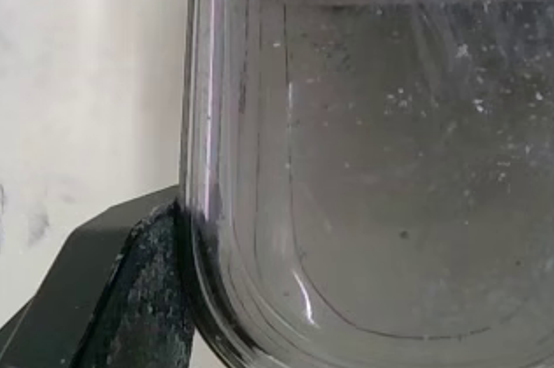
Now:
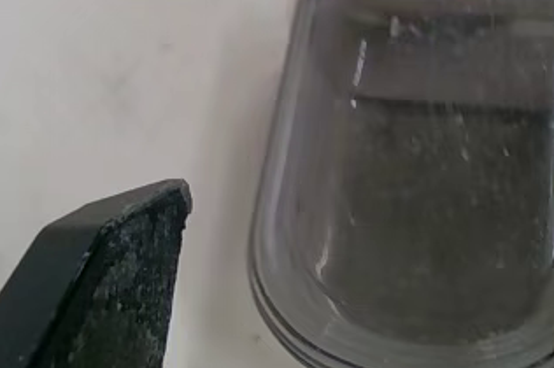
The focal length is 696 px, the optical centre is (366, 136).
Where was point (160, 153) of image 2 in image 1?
[52, 90]
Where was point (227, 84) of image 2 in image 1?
out of view
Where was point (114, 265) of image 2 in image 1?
on the gripper
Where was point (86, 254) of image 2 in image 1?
on the gripper
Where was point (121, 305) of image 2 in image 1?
on the gripper
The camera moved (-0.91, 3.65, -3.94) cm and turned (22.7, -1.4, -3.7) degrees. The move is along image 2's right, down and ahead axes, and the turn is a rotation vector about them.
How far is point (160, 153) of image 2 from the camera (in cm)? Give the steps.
Match in image 1: (52, 90)
Lens distortion: small
Without the rotation = (52, 90) rotated by (-22.7, 1.4, 3.7) degrees = (52, 352)
Shift in y = 352 − 153 = 199 px
Pixels from centre = 352 − 136 = 216 px
Depth = (focal length × move down − pixels from centre × move ahead) ÷ shift = (696 × 3.65 − 216 × (-3.94)) ÷ 199 = (2540.4 − (-851.04)) ÷ 199 = 3391.44 ÷ 199 = 17.0 cm
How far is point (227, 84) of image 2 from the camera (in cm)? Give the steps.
Match in image 1: out of view, so can't triangulate
Depth ≈ 17.7 cm
